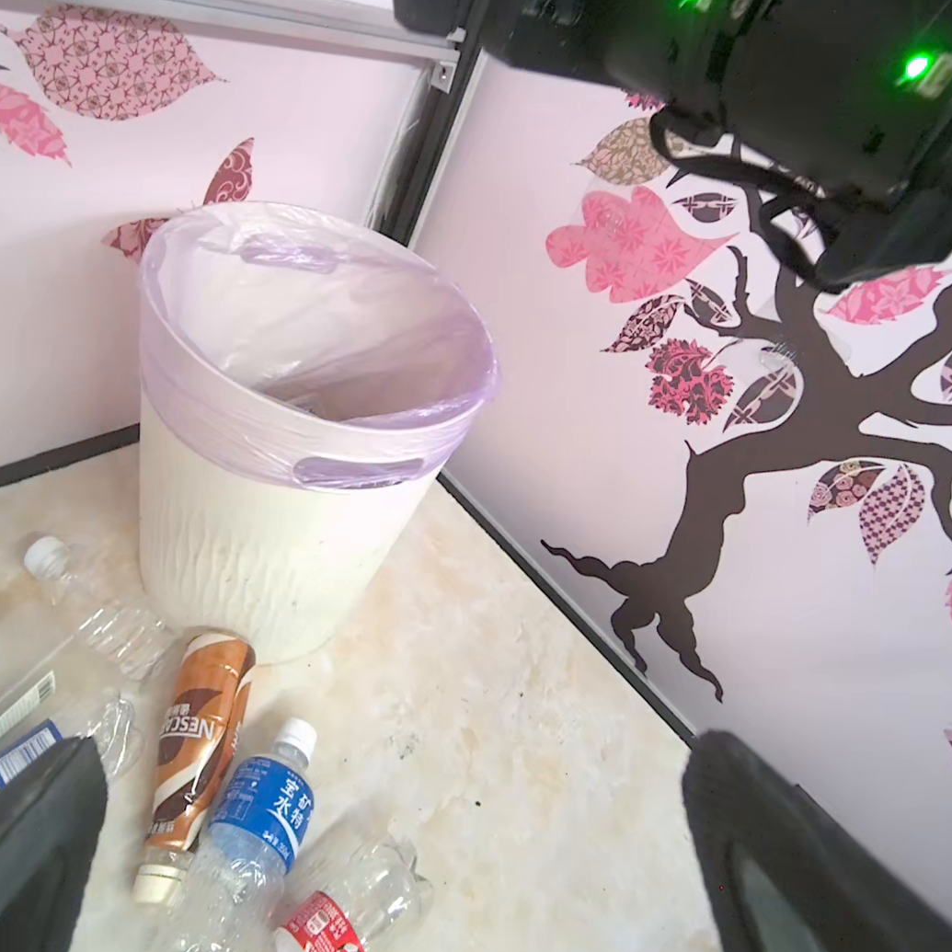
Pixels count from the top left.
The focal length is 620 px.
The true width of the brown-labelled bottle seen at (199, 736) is 5 centimetres.
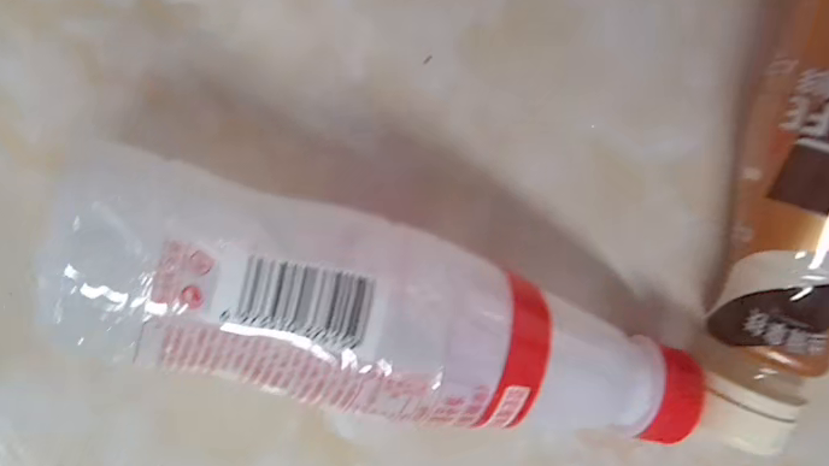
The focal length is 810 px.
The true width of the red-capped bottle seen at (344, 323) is 5 centimetres.
